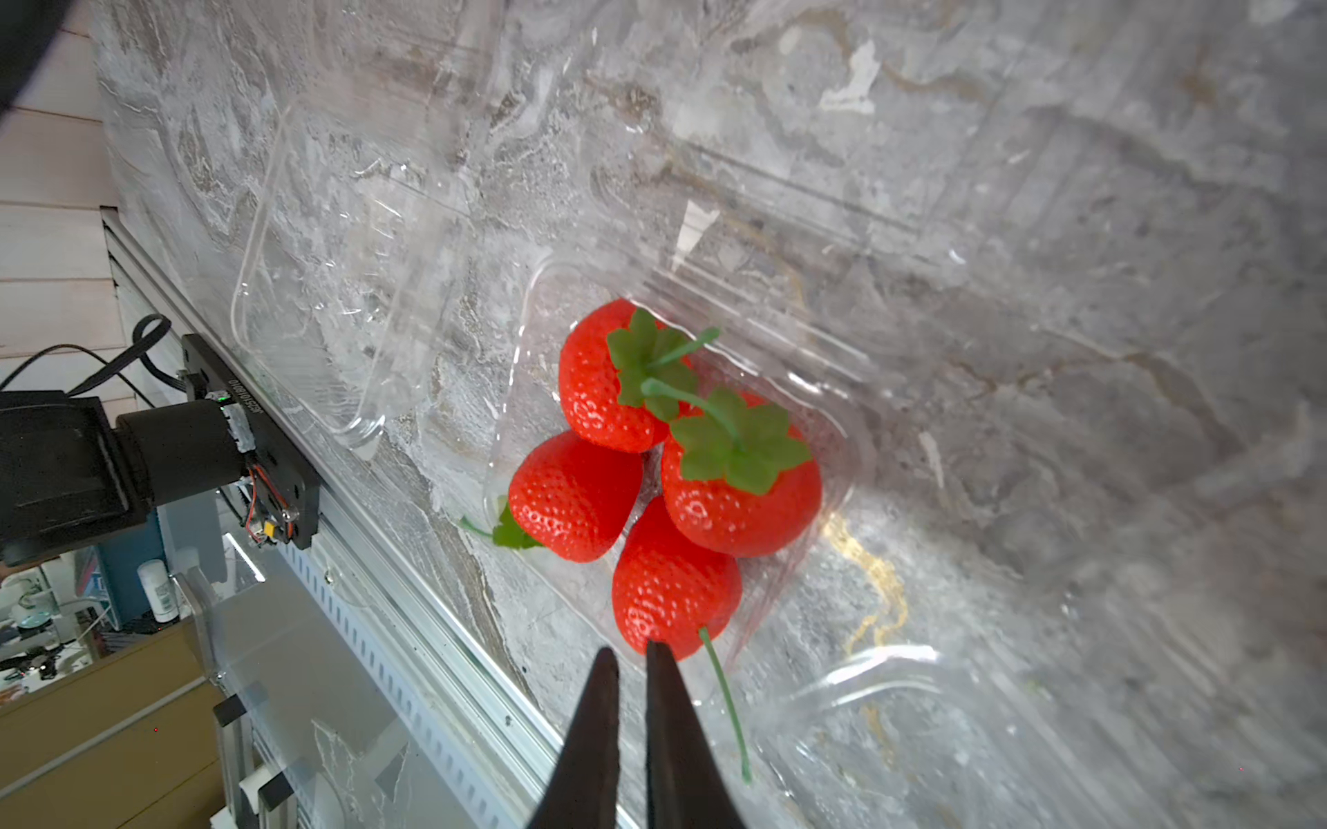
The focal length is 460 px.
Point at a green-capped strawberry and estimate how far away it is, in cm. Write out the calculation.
Location: (573, 490)
Opposite edges: (511, 481), (626, 519)
Apparent size = √((626 - 511)² + (519 - 481)²) = 121 px
Physical size ≈ 3.9 cm
Depth = focal length × physical size / apparent size = 460 × 3.9 / 121 = 14.8 cm
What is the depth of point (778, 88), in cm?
11.5
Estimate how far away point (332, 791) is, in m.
0.461
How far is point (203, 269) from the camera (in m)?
0.342
